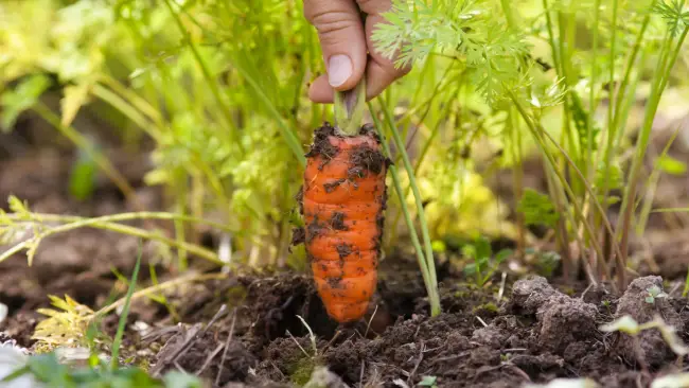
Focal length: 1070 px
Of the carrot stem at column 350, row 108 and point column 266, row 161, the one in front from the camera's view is the carrot stem at column 350, row 108.
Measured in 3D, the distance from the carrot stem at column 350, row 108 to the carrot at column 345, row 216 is 51 mm.
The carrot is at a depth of 496 mm.
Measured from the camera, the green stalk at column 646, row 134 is 499 mm away.
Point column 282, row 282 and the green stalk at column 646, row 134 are 187 mm apart.
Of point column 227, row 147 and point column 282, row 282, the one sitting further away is point column 227, row 147.
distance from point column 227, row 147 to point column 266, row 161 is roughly 55 mm
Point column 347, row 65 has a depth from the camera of 468 mm.
